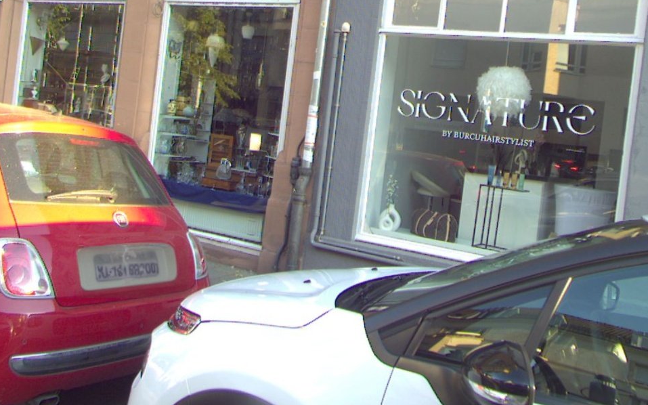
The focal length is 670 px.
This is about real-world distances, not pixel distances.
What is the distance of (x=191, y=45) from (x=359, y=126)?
329cm

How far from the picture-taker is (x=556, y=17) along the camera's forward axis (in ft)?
18.8

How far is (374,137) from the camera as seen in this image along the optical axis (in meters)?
6.59

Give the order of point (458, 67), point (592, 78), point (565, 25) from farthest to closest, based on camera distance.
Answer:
point (592, 78), point (458, 67), point (565, 25)

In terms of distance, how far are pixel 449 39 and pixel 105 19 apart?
11.4 m

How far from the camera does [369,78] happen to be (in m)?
6.47

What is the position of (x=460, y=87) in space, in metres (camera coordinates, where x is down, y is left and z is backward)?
(-1.60, -1.95, -9.46)

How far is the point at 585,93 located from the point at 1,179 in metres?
9.46

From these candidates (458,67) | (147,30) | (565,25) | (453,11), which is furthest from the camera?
(458,67)

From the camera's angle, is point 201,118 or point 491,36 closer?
point 491,36

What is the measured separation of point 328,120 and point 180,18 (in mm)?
2724

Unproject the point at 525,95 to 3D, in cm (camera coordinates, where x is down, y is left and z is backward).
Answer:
(-95, -185, -605)

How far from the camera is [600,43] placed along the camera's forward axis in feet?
18.2

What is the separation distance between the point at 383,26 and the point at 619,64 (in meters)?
4.21

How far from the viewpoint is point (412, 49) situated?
7.67m

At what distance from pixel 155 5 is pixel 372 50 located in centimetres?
295

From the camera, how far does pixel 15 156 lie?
125 inches

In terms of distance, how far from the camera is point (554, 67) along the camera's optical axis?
9958mm

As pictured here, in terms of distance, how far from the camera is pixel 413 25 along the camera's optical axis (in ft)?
21.0

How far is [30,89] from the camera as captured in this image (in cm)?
935

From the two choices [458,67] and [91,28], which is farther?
[91,28]

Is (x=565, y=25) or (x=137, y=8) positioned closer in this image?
(x=565, y=25)

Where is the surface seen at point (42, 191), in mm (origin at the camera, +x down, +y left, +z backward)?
(-55, 1332, -3177)
